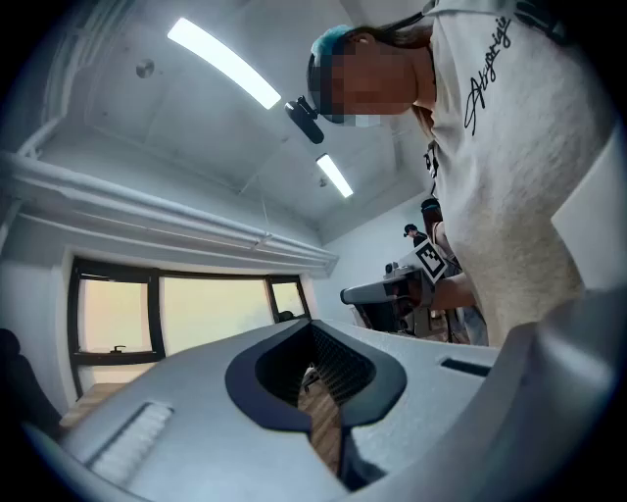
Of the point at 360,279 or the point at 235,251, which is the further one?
the point at 360,279

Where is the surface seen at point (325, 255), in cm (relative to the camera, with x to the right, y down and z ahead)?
(35.0, 19.1, 332.5)

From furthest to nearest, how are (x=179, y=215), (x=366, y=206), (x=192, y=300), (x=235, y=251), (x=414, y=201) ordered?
(x=366, y=206)
(x=414, y=201)
(x=235, y=251)
(x=192, y=300)
(x=179, y=215)

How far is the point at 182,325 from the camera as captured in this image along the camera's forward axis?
4.036 ft

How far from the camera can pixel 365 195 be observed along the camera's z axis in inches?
144.03

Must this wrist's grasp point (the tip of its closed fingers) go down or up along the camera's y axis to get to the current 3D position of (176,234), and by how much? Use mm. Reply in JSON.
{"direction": "up", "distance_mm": 176}

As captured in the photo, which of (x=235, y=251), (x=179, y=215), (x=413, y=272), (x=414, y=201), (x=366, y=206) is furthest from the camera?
(x=366, y=206)

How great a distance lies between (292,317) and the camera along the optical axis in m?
2.15

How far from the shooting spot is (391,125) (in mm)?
2092

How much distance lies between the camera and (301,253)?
2739 millimetres

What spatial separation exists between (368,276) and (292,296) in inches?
70.86

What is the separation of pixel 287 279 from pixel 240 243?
4.877 ft

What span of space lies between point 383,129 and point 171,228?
3.48 metres

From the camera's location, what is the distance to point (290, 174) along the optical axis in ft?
8.44

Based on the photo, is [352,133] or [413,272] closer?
[413,272]

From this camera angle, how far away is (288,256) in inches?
109.09

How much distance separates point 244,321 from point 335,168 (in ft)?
8.69

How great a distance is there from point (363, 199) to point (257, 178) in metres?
2.67

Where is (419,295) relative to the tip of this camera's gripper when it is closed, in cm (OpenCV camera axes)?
(15.7, 2.0, 7.8)

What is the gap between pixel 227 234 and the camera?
4.999 feet

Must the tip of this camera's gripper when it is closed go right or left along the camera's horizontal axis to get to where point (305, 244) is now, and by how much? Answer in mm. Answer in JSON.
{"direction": "left", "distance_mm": 94}

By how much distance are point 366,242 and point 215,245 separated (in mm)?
3140

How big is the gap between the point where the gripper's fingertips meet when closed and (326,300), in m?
3.39

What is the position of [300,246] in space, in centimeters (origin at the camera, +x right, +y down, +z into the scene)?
(-16.3, -0.6, 240.8)

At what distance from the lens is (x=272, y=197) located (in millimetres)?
2949

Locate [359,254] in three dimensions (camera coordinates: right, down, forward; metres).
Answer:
(1.199, 0.184, 3.538)

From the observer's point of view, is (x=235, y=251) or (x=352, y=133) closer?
(x=235, y=251)
